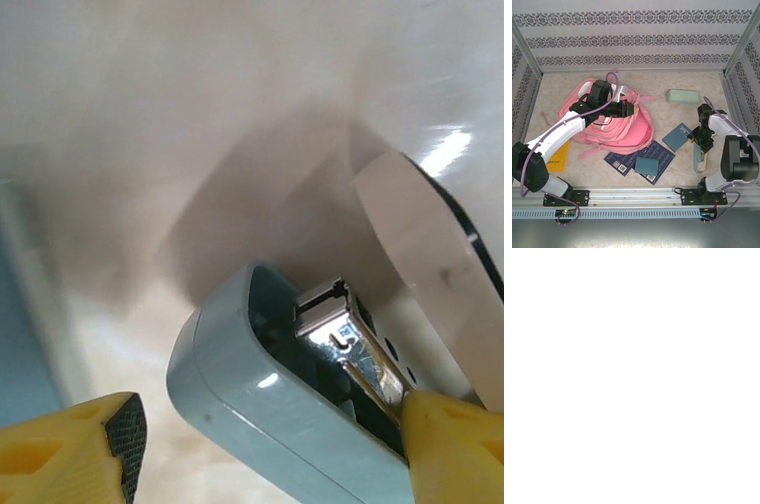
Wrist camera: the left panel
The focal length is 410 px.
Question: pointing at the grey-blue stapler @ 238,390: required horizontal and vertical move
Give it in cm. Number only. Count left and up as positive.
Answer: [+0.6, +1.5]

